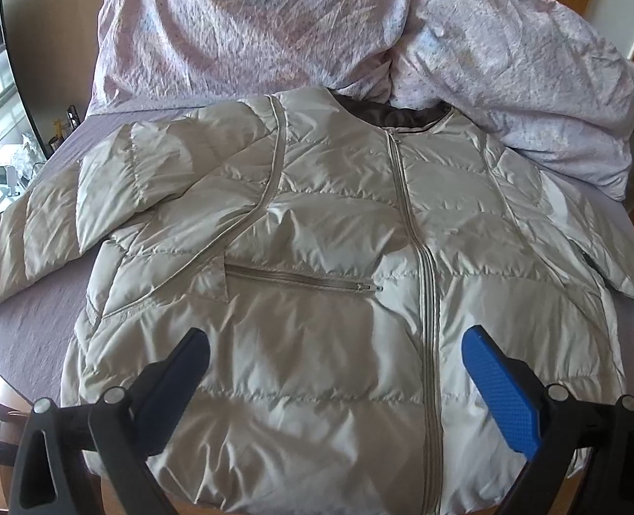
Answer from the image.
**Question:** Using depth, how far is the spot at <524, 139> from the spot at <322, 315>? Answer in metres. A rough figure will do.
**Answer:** 0.50 metres

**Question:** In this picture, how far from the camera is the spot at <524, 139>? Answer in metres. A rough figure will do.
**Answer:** 0.43 metres

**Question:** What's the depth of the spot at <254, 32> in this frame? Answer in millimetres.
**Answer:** 362 millimetres

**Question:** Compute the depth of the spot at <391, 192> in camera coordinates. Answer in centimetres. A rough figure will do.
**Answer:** 33 centimetres

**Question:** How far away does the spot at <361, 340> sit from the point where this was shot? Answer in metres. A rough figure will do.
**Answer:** 0.22 metres

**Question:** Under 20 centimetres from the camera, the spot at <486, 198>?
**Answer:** No

